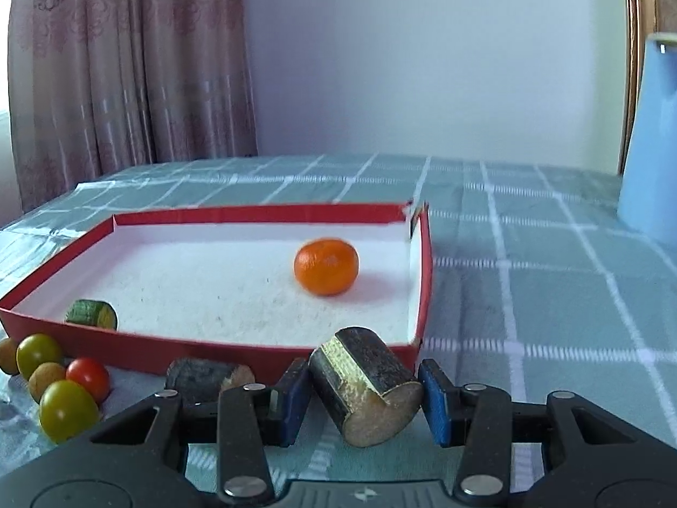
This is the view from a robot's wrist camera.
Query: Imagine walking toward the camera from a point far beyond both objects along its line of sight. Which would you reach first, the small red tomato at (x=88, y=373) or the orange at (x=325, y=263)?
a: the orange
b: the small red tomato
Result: a
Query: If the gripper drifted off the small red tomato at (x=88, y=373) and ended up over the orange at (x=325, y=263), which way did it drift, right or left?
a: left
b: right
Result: b
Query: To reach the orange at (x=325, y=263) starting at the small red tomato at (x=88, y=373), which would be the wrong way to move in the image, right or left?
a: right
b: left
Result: b
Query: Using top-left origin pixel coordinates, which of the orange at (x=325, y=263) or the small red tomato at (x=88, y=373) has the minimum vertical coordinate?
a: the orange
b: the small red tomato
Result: a
